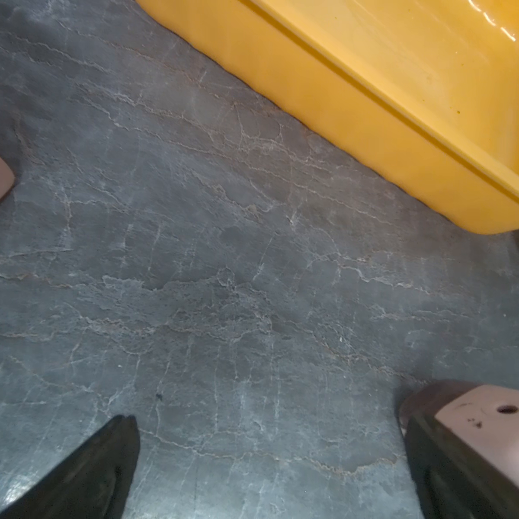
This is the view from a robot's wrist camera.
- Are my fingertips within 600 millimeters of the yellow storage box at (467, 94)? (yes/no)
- Yes.
